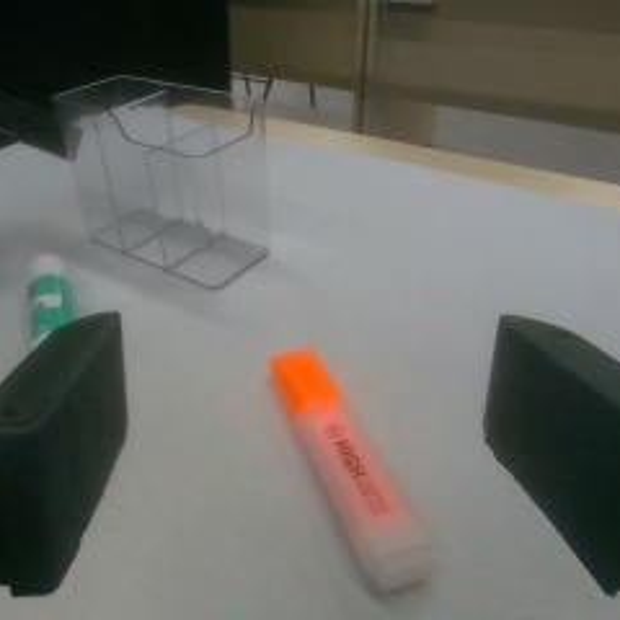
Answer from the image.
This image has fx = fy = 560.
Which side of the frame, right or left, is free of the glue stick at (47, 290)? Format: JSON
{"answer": "right"}
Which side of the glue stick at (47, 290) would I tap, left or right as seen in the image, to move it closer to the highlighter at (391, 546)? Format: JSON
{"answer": "left"}
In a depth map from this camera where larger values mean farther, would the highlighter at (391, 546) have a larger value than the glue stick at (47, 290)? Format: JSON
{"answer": "no"}
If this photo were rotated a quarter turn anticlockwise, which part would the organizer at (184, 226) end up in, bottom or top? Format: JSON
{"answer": "bottom"}
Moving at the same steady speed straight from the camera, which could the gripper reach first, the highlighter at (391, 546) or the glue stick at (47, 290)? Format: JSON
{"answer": "the highlighter"}
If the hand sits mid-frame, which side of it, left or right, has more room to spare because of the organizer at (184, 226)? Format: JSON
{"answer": "right"}
